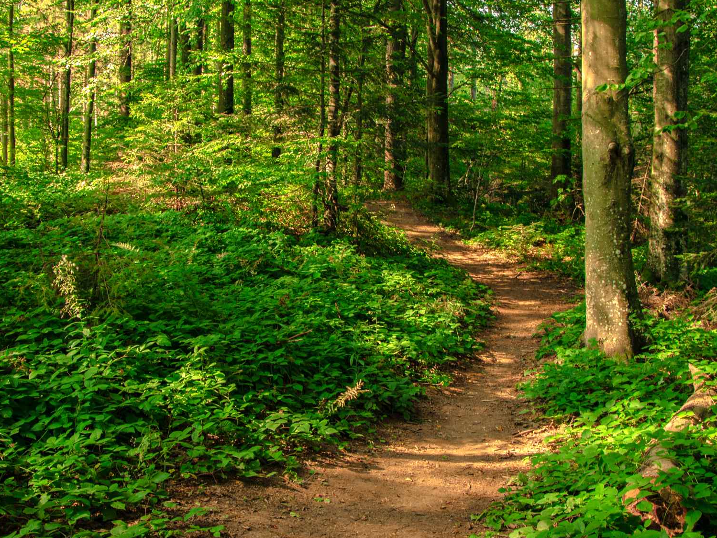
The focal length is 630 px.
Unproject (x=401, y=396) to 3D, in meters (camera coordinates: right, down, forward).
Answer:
(0.42, 1.33, 6.72)

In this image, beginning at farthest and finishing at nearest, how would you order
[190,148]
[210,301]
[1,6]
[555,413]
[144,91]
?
1. [1,6]
2. [144,91]
3. [190,148]
4. [210,301]
5. [555,413]

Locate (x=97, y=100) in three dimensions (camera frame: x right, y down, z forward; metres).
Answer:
(-7.83, -5.03, 17.99)

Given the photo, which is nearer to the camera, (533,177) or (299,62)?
(299,62)

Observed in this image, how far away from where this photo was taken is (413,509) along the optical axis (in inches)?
191

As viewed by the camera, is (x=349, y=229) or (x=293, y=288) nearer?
(x=293, y=288)

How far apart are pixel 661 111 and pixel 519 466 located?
21.8ft

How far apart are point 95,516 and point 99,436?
769mm

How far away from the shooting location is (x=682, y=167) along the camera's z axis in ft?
31.9

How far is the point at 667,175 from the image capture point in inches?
381

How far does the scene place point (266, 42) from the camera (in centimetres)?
1901

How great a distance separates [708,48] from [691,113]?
4208 millimetres

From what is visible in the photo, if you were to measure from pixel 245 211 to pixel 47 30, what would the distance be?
1413 cm

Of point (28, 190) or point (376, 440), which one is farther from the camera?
point (28, 190)

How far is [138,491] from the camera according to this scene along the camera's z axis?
421 centimetres

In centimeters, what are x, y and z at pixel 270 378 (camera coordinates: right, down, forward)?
(-90, 109, 627)

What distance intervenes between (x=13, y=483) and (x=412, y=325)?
553 centimetres

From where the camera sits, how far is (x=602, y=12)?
699 cm

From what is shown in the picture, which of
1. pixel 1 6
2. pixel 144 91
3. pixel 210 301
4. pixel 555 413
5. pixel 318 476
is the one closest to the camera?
pixel 318 476

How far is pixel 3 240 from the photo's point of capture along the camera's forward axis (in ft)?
26.7

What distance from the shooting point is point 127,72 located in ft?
56.7

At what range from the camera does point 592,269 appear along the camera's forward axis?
7382 millimetres

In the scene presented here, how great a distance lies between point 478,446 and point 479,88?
125 ft
